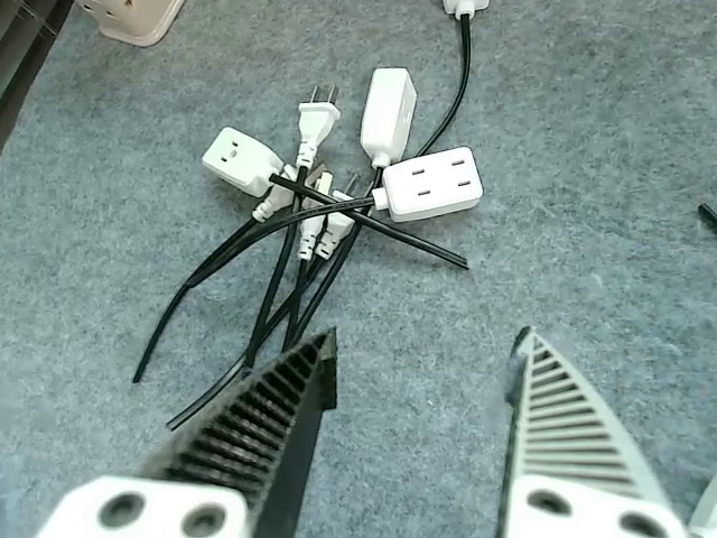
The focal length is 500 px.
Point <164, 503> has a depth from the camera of 7.4 centimetres.
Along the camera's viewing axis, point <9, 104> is 43.2 centimetres out.
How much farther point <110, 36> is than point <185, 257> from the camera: 8.2 centimetres.
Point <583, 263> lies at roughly 25.3 centimetres from the camera.
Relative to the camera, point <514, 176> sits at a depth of 27.7 centimetres.
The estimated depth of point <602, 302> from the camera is 24.5 centimetres.
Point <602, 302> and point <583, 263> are 2.1 centimetres apart.
